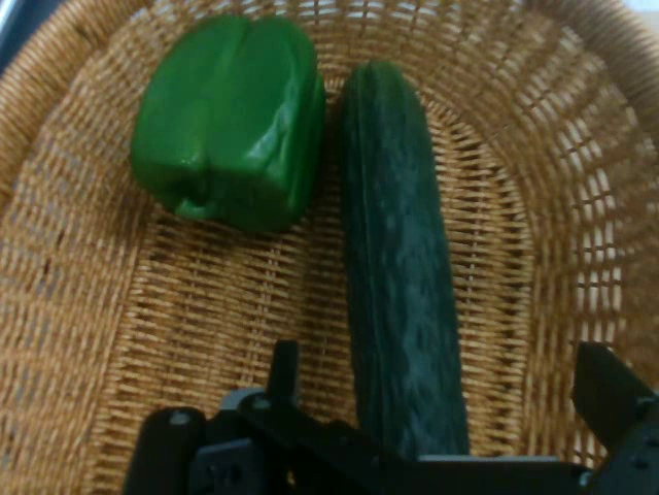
How far into the scene is the long dark green cucumber, counting from the camera?
Answer:
0.213 m
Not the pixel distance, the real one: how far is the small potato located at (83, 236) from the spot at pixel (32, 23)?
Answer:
no small potato visible
Estimate the real-world distance between the spot at pixel (417, 452) and the spot at pixel (152, 163).
Answer:
0.135 m
How much distance separates the camera from the glossy green bell pepper?
Answer:
0.226 m
